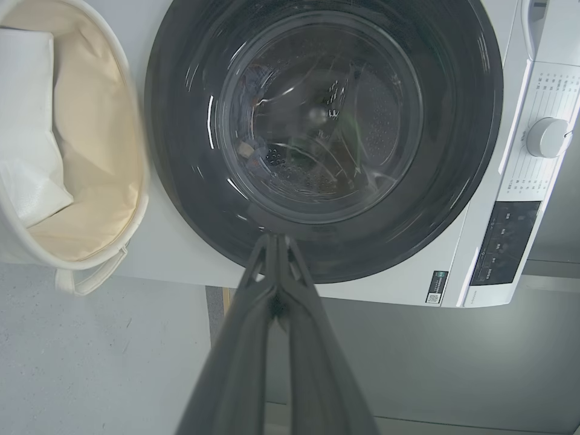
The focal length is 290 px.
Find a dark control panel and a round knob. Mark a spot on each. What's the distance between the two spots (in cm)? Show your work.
Dark control panel: at (503, 241), depth ≈ 46.4 cm
Round knob: at (547, 136), depth ≈ 37.9 cm
Offset across the image ≈ 14.8 cm
Depth offset = 46.4 - 37.9 = 8.5 cm
Total distance = sqrt(offset across the image^2 + depth offset^2) = sqrt(14.8^2 + 8.5^2) = 17.1 cm
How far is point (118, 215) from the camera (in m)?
0.44
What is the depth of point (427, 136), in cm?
41.4
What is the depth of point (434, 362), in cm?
151.3
